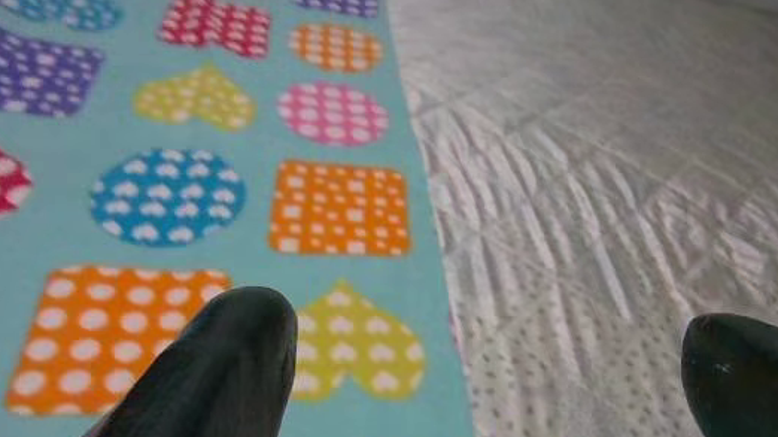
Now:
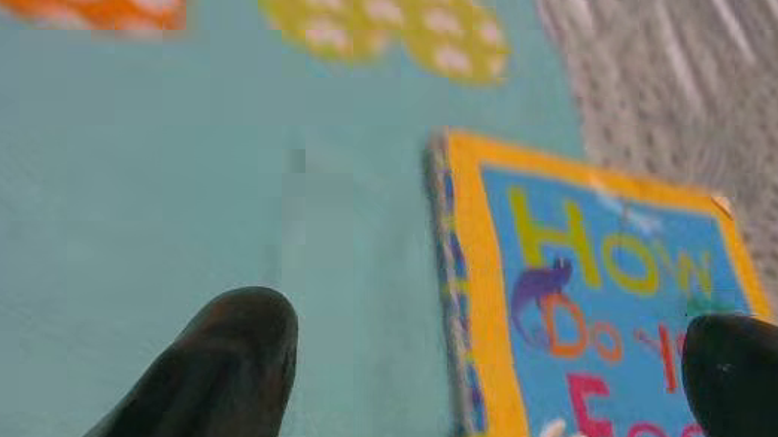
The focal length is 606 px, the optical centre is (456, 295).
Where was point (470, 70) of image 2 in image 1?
[397, 388]
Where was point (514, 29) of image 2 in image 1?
[433, 343]
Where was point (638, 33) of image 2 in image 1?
[533, 318]
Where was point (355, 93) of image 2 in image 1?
[318, 423]
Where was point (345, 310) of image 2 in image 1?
out of view
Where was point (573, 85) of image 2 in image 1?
[473, 379]
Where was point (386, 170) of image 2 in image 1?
out of view
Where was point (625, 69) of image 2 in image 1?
[517, 354]
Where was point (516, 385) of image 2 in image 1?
out of view
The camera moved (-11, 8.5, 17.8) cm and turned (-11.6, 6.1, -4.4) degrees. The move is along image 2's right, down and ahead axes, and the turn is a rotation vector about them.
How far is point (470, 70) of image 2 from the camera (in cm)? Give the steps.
In image 1: (397, 388)
Lens distortion: small
With the camera's turn undone = (397, 388) rotated by (11.6, -6.1, 4.4) degrees = (329, 258)
Shift in y = 258 − 70 = 188 px
Pixels from centre = 258 − 295 = -37 px
Depth = (focal length × move down − pixels from centre × move ahead) ÷ shift = (606 × 8.5 − (-37) × 17.8) ÷ 188 = (5151 − (-658.6)) ÷ 188 = 5809.6 ÷ 188 = 30.9 cm
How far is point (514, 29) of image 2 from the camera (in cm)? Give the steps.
In image 1: (433, 343)
Lens distortion: small
With the camera's turn undone = (433, 343) rotated by (11.6, -6.1, 4.4) degrees = (369, 215)
Shift in y = 215 − 29 = 186 px
Pixels from centre = 215 − 295 = -80 px
Depth = (focal length × move down − pixels from centre × move ahead) ÷ shift = (606 × 8.5 − (-80) × 17.8) ÷ 186 = (5151 − (-1424)) ÷ 186 = 6575 ÷ 186 = 35.3 cm
